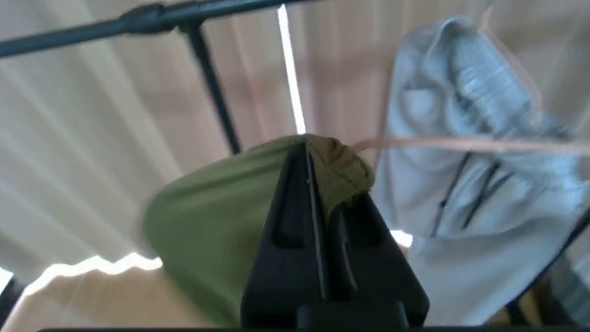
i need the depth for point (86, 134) Measured from the camera, point (86, 134) is 30.4 inches away.
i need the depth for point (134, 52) Measured from the camera, point (134, 52) is 24.7 inches away.
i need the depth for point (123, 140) Measured from the camera, point (123, 140) is 31.3 inches away.
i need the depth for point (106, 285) Measured from the camera, point (106, 285) is 52.4 inches away.
